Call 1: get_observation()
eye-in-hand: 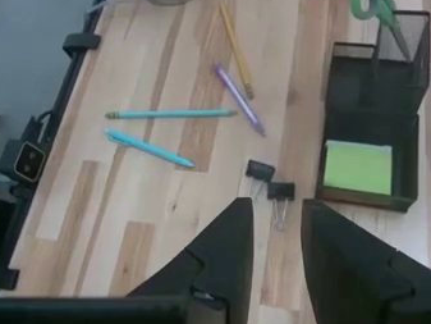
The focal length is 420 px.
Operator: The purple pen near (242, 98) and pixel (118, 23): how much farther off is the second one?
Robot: 101 millimeters
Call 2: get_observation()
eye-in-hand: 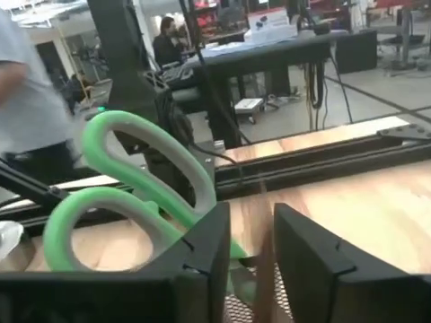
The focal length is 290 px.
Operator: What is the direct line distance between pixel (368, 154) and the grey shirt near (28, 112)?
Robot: 1039 millimeters
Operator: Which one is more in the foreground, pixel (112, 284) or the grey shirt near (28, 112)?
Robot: pixel (112, 284)
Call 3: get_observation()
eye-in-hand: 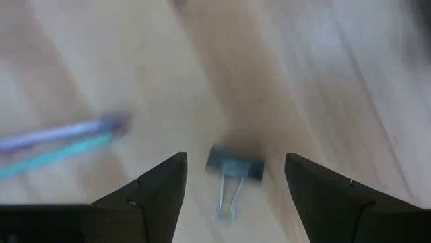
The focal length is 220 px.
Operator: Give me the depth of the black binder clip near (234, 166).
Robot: 136 millimeters
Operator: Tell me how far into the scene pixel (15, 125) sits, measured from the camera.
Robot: 170 millimeters
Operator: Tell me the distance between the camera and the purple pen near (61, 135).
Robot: 163 millimeters
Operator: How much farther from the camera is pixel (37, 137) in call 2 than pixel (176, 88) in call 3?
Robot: 876 millimeters
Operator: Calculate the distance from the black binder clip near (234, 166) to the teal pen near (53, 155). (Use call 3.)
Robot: 142 millimeters
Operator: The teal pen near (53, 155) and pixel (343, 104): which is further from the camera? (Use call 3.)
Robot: the teal pen near (53, 155)
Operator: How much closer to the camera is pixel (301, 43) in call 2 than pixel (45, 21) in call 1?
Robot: 1098 millimeters
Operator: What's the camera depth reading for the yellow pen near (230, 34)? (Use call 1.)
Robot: 607 millimeters
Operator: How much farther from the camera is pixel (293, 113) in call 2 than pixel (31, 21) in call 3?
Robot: 2254 millimeters
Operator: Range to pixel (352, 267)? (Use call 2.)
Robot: 60 millimeters
